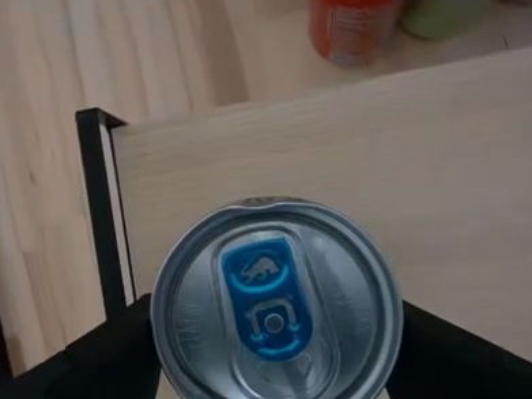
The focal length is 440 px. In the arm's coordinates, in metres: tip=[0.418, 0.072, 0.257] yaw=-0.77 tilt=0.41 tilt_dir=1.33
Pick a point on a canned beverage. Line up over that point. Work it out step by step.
Canned beverage: at (272, 316)
Spot straight below the gripper: (272, 317)
Error right in the image ≈ 0.004 m
Error up in the image ≈ 0.005 m
Image right, in the arm's axes = (cos(yaw), sin(yaw)) = (cos(-0.77), sin(-0.77)) = (0.718, -0.696)
Image up, in the arm's axes = (-sin(yaw), cos(yaw)) = (0.696, 0.718)
Move = error right * image right + error up * image up = 0.004 * (0.718, -0.696) + 0.005 * (0.696, 0.718) = (0.006, 0.001) m
New position = tip + move = (0.418, 0.072) + (0.006, 0.001) = (0.424, 0.073) m
Distance to move = sqrt(0.006^2 + 0.001^2) = 0.006 m
Lined up to begin with (within 0.02 m)? 0.006 < 0.02, so yes
